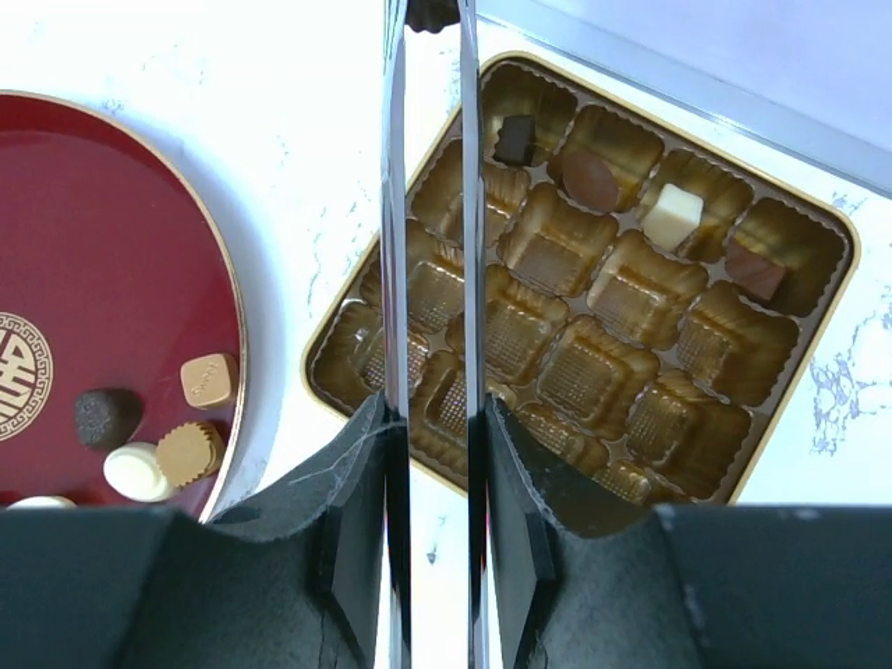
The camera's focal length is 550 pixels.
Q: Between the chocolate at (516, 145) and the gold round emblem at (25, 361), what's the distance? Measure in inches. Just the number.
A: 11.1
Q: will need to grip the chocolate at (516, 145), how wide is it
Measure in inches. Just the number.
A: 0.7
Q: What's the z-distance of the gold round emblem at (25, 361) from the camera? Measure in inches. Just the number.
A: 11.4
